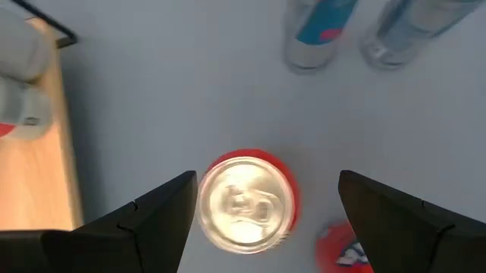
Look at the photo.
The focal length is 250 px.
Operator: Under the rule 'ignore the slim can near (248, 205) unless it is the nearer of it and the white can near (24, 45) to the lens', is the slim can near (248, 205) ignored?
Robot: no
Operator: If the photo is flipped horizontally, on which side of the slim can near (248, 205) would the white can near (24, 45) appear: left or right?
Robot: right
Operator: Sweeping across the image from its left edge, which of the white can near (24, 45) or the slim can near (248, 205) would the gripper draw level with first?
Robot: the white can
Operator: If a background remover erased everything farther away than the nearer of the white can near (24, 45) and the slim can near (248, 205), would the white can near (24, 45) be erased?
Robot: yes
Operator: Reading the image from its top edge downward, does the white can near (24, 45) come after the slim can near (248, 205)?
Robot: no
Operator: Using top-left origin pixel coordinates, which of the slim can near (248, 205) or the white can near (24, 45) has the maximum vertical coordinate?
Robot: the slim can
